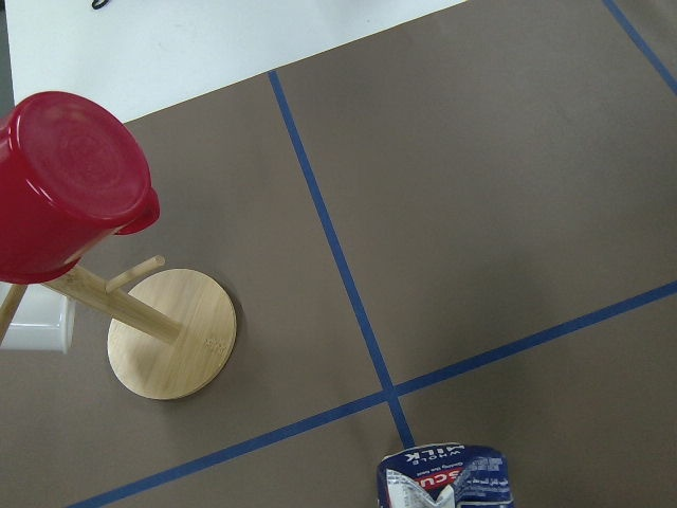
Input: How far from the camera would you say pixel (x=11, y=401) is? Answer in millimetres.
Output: 476 mm
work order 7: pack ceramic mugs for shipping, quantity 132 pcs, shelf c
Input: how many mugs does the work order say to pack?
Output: 132 pcs
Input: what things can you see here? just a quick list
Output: red mug, white cup, wooden mug stand, blue and white milk packaging
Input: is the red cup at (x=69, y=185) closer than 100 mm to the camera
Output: no
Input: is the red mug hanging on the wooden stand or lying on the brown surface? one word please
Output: stand
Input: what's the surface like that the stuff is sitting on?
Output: it's a flat brown surface marked with crossing blue lines.
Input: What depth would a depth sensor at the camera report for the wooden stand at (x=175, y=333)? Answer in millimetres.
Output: 460 mm
